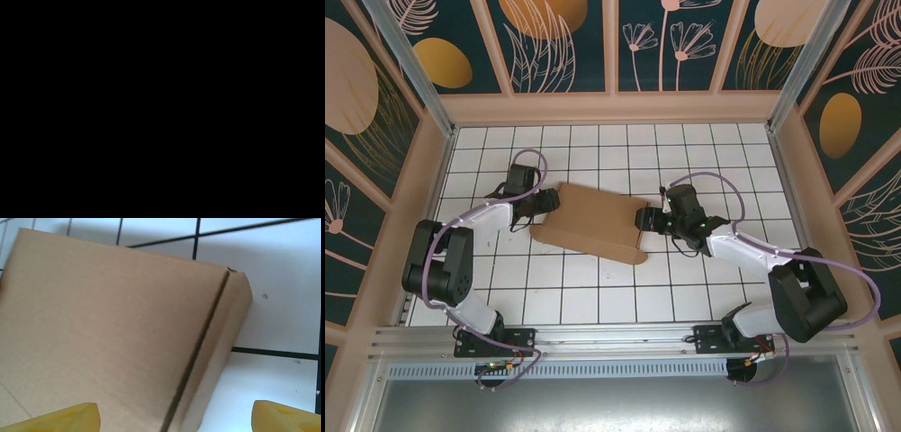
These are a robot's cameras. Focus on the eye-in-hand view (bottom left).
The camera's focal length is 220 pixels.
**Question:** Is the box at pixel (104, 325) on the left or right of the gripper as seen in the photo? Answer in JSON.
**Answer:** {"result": "left"}

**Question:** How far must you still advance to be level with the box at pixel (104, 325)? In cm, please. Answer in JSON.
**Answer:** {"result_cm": 8}

